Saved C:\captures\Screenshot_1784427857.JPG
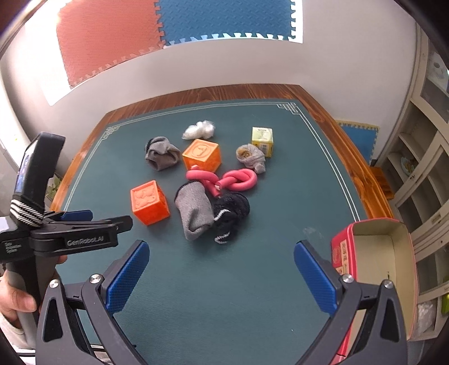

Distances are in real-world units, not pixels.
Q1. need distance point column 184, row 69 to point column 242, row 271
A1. Approx. 766 millimeters

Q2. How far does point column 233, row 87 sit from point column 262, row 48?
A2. Approx. 229 millimeters

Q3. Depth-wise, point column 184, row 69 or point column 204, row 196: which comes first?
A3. Point column 204, row 196

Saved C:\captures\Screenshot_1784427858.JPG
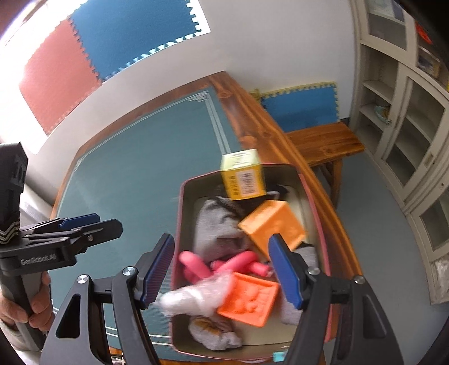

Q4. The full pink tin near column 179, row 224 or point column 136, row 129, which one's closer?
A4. The full pink tin near column 179, row 224

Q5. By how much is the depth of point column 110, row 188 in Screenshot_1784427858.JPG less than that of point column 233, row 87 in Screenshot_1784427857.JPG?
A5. 220 millimeters

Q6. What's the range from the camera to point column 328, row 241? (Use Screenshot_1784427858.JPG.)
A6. Approx. 208 millimeters

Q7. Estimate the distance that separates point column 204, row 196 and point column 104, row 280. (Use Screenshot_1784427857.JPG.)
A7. Approx. 218 millimeters

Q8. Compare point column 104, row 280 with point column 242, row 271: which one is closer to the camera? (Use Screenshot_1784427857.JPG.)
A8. Point column 104, row 280

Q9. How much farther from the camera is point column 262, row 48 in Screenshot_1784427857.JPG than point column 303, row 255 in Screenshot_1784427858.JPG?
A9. 355 millimeters

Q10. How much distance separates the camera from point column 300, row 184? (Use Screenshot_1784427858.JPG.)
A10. Approx. 223 millimeters

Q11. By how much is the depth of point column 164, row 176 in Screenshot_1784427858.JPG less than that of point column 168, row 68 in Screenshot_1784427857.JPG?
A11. 215 millimeters

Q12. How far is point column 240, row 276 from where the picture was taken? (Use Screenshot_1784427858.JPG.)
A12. Approx. 169 millimeters

